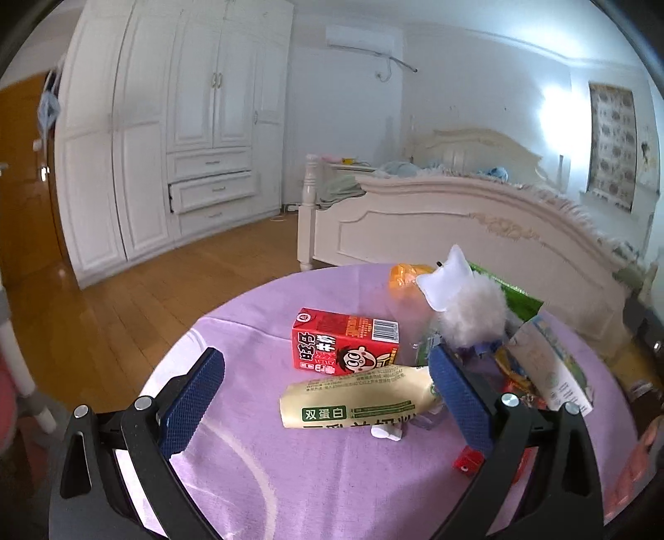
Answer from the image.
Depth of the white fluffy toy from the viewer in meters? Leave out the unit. 0.21
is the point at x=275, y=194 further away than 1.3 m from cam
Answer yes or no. Yes.
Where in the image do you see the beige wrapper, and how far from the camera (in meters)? x=357, y=399, 0.18 m
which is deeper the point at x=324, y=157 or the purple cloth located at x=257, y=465 point at x=324, y=157
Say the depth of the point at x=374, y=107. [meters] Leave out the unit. 2.58
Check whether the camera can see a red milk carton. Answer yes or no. Yes.
